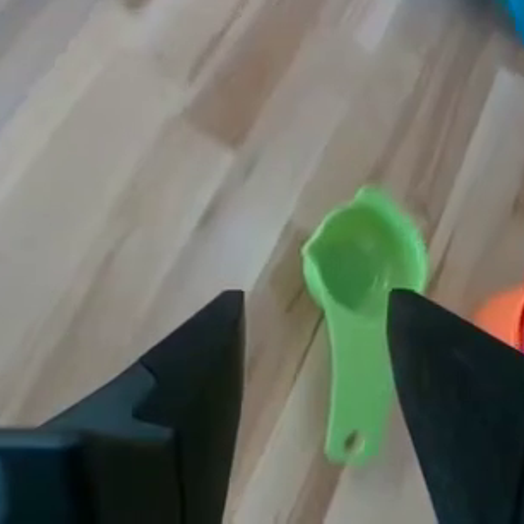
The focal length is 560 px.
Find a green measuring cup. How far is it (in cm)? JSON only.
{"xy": [365, 259], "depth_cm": 32.6}
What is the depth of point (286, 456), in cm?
28.7
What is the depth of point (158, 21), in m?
0.333
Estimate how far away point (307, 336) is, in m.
0.308
